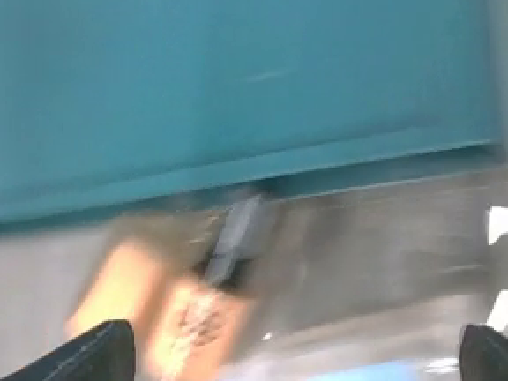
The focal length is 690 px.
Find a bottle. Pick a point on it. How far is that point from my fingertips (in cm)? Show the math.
Where the fingertips would meet: pixel (292, 335), depth ≈ 14.9 cm
Bottle: pixel (207, 309), depth ≈ 30.2 cm
Forward = object depth - fingertip depth = 30.2 - 14.9 = 15.3 cm
Right of the fingertips ≈ -4.0 cm
Down from the fingertips ≈ 0.7 cm
Distance = √(forward² + right² + down²) = √(15.3² + (-4.0)² + 0.7²) = 15.8 cm
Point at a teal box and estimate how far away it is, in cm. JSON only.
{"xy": [78, 23], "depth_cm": 27.9}
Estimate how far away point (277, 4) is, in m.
0.243
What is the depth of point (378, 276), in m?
0.396
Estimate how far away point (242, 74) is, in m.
0.249
